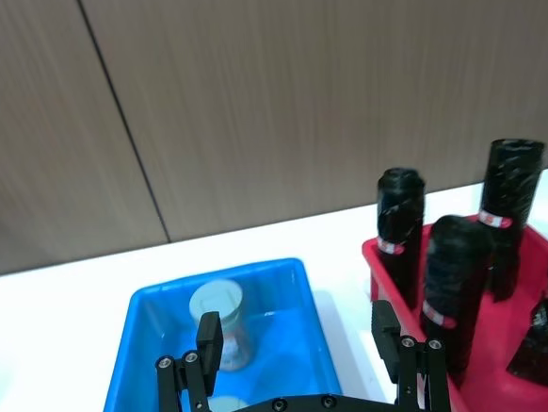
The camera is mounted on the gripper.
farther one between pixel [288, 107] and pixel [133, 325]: pixel [288, 107]
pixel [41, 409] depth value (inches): 14.8
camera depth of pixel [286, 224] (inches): 22.7
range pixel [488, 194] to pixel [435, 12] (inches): 9.5
